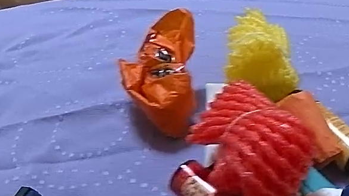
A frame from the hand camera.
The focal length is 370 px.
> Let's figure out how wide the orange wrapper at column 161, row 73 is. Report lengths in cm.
4.9
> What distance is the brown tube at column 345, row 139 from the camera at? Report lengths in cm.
20.9
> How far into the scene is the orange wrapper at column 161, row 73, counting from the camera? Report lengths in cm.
25.0
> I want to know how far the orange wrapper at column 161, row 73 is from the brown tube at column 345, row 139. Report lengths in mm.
128
